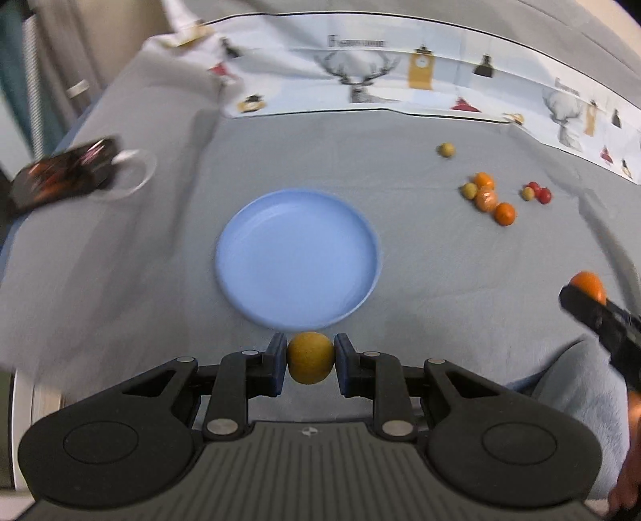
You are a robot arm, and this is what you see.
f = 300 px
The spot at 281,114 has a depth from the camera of twenty-one inches.
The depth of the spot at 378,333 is thirteen inches.
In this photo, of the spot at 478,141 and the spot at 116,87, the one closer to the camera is the spot at 116,87.
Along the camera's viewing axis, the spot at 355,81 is twenty-three inches out.
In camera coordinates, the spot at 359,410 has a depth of twelve inches.
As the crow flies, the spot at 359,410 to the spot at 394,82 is twenty-six inches.
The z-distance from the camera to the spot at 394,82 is twenty-three inches.
